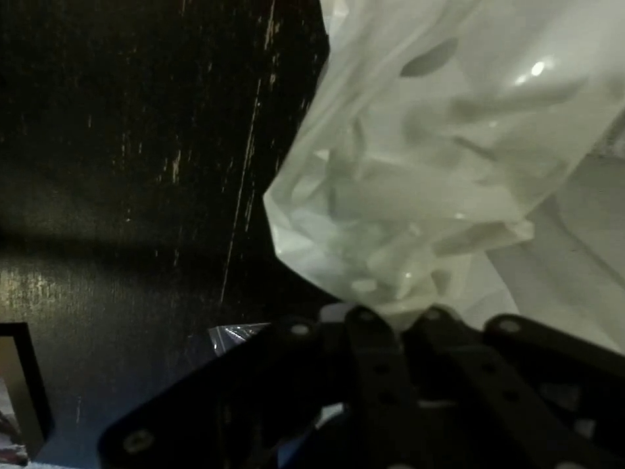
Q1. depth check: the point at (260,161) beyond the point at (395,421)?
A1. Yes.

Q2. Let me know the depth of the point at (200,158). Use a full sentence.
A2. In camera coordinates, the point at (200,158) has a depth of 18 inches.

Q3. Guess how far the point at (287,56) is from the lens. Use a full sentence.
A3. The point at (287,56) appears at a camera distance of 17 inches.

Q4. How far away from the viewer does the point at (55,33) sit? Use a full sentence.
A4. In camera coordinates, the point at (55,33) has a depth of 16 inches.

